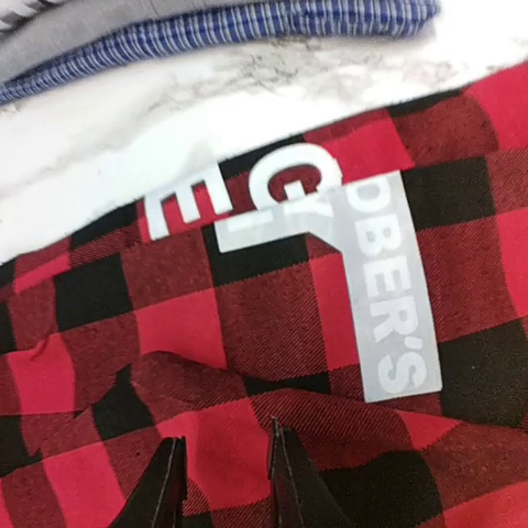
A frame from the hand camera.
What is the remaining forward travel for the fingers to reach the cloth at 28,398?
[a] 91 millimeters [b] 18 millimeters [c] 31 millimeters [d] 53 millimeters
d
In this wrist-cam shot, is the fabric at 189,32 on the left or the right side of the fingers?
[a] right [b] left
b
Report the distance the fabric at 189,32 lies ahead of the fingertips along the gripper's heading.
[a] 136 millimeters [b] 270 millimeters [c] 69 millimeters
a
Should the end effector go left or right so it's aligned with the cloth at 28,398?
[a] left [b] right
a
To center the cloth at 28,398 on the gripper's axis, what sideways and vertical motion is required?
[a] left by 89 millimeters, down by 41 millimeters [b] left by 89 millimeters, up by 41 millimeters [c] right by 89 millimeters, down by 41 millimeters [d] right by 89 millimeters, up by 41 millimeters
a
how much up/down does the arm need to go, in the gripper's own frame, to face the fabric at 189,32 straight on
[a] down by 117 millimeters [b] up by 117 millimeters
b
